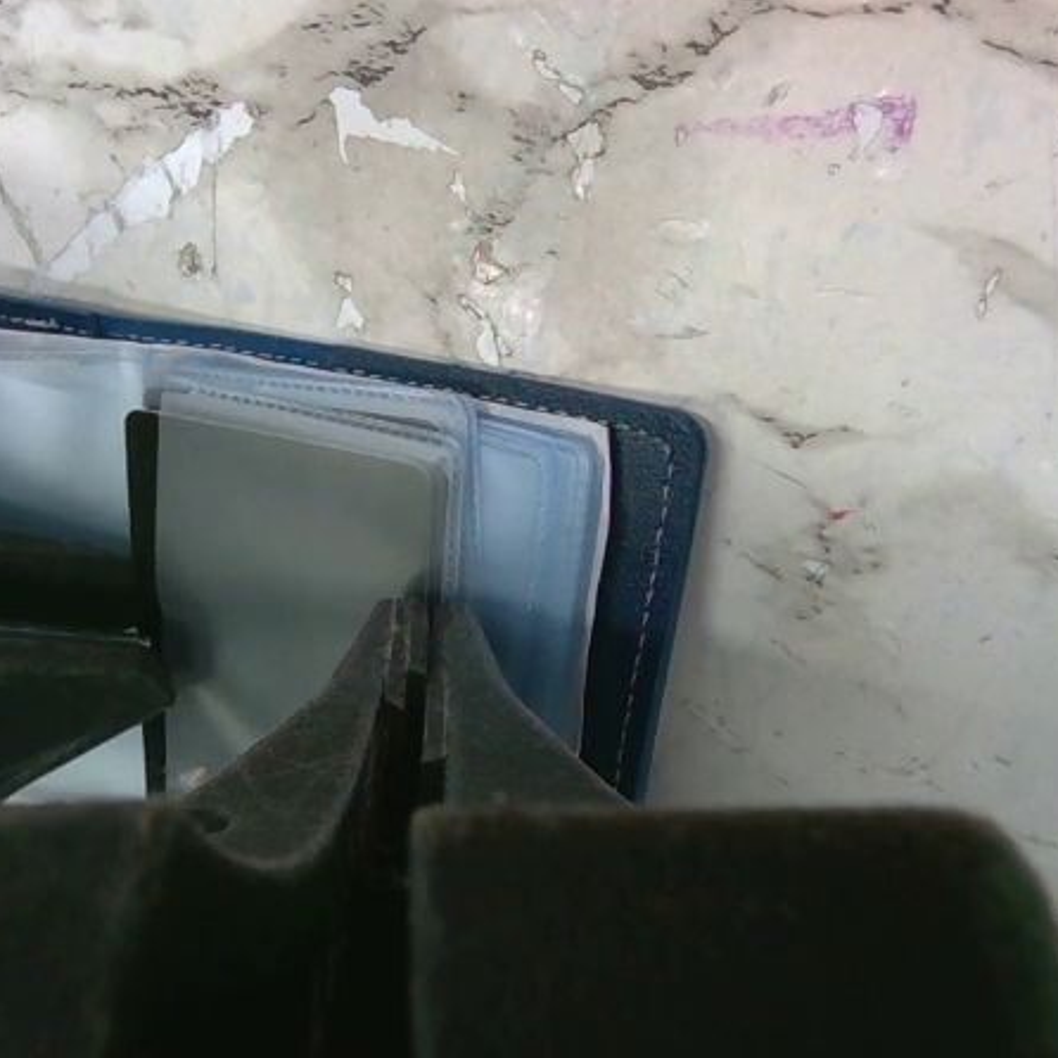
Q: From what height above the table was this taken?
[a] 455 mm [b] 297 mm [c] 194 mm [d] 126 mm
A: d
